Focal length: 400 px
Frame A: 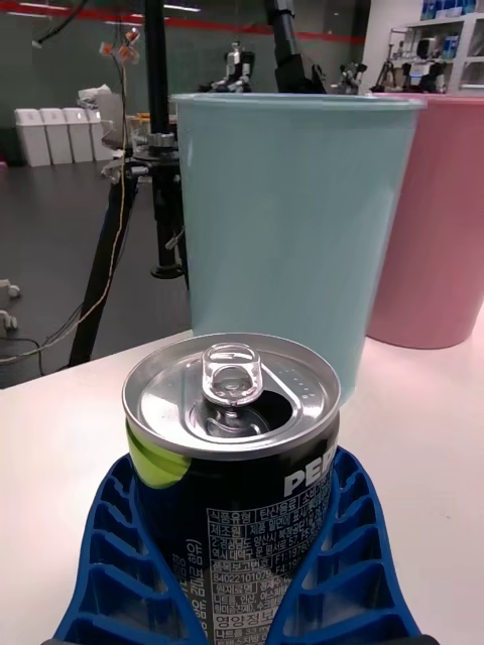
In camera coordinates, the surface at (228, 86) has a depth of 4.89 m.
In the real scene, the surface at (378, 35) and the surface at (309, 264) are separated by 8.70 m, point to point.
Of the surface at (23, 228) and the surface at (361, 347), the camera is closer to the surface at (361, 347).
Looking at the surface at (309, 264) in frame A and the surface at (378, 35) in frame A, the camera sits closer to the surface at (309, 264) in frame A.
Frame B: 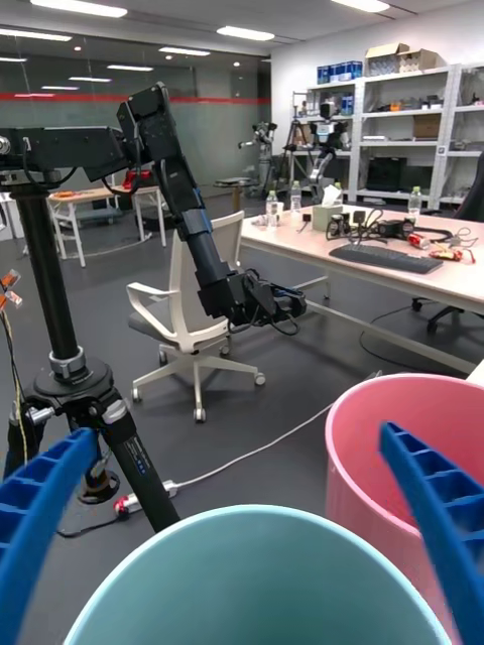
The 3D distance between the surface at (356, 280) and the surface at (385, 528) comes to 3.58 m.
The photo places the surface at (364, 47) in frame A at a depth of 7.16 m.
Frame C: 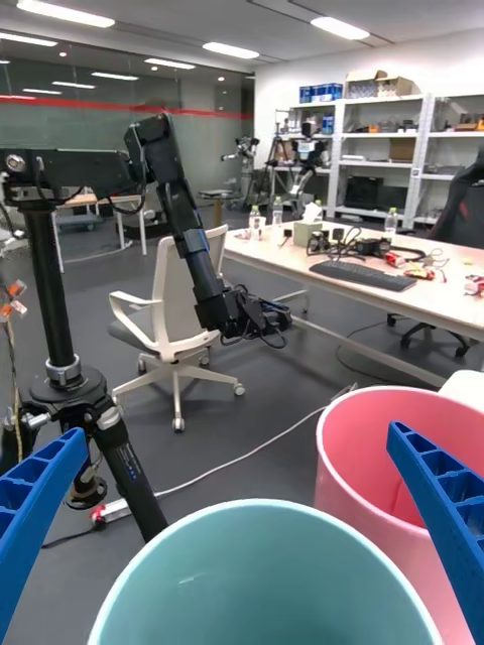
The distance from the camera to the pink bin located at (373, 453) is 0.39 m.
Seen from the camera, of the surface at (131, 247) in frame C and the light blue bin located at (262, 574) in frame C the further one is the surface at (131, 247) in frame C.
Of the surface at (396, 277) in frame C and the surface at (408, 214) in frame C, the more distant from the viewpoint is the surface at (408, 214) in frame C.
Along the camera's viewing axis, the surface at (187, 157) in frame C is 7.44 m out.
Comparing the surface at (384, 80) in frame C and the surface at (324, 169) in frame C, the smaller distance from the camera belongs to the surface at (384, 80) in frame C.
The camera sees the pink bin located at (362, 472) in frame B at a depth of 0.34 m.
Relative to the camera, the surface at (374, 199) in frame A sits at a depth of 0.23 m.
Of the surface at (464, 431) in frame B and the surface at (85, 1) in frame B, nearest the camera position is the surface at (464, 431) in frame B.
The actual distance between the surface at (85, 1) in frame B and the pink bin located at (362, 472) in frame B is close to 6.71 m.
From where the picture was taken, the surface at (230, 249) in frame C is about 2.19 m away.
